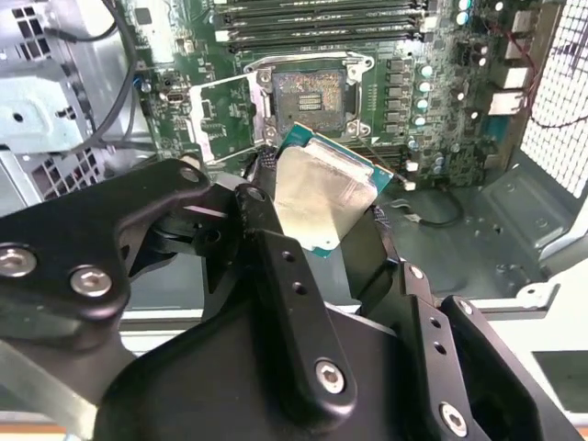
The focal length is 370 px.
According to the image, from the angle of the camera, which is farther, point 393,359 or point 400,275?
point 400,275

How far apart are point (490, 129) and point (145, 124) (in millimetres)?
305

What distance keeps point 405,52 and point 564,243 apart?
0.174 meters

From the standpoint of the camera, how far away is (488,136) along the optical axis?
0.315m

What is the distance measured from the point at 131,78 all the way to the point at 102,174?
124 millimetres

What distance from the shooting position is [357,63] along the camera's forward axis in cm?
28.4

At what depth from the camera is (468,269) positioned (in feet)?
0.864

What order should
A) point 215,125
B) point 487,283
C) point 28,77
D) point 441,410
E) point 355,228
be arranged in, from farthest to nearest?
point 215,125, point 487,283, point 28,77, point 355,228, point 441,410

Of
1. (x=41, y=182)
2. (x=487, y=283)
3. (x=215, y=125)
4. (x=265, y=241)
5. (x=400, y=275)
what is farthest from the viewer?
(x=215, y=125)

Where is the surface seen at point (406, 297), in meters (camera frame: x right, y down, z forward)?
(0.032, 0.022, 0.103)

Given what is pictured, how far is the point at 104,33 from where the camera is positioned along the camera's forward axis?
0.279 metres

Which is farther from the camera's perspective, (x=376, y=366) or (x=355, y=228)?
(x=355, y=228)

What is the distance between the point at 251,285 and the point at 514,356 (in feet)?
0.242

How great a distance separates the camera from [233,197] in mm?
112

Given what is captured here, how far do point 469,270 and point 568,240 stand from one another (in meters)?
0.064

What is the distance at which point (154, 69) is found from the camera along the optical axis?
11.46 inches

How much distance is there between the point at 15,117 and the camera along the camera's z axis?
9.12 inches

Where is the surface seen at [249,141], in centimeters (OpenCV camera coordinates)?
(-3.8, -6.9, 32.6)

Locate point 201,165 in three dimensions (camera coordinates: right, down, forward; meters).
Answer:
(-0.084, -0.049, 0.340)

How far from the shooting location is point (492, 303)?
22.8 centimetres

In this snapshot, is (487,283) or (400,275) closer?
(400,275)

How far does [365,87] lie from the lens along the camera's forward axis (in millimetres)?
296

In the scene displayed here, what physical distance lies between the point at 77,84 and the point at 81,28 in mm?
47
